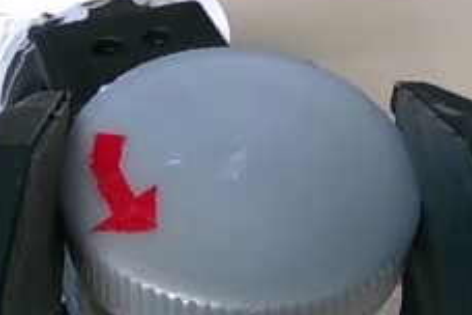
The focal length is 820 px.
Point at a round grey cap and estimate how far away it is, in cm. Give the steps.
Location: (243, 197)
Edges: (66, 181), (417, 223)
Apparent size = sqrt((417 - 66)**2 + (223 - 181)**2) = 354 px
Physical size ~ 4.8 cm
Distance from the camera = focal length * physical size / apparent size = 820 * 4.8 / 354 = 11.1 cm
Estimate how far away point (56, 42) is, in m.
0.185
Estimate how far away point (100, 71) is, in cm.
17.6
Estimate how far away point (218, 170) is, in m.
0.111
